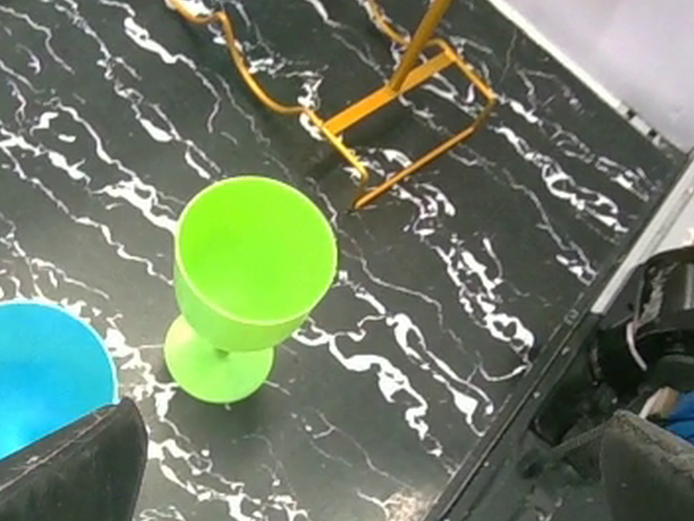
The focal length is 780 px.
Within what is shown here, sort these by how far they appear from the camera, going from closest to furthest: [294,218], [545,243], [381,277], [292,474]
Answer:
[294,218], [292,474], [381,277], [545,243]

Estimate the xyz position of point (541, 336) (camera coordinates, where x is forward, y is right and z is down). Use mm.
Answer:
(619, 158, 62)

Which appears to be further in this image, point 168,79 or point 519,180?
point 519,180

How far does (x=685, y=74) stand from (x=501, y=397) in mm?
381

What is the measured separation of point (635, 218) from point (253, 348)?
0.429 metres

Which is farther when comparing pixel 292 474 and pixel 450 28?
pixel 450 28

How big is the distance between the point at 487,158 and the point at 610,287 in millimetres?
153

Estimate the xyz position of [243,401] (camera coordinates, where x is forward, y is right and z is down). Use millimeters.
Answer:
(531, -71, 98)

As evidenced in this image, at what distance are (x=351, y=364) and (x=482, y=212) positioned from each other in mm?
184

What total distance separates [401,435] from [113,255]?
24.0cm

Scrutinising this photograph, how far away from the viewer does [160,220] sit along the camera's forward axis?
57.1 cm

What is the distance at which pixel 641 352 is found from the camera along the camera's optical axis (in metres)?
0.527

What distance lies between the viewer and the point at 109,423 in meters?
0.132

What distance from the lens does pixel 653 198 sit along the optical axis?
28.21 inches

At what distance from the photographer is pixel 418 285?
60.8 cm

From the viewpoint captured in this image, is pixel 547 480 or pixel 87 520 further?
pixel 547 480

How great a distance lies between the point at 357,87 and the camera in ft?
2.207

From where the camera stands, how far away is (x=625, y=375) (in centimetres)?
57.7

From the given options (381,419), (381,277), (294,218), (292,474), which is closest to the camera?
(294,218)

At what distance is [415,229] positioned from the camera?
0.628 metres

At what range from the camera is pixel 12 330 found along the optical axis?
37.2 cm

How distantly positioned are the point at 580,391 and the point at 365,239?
0.682 ft

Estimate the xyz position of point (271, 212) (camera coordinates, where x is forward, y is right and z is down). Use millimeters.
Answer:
(426, -41, -26)
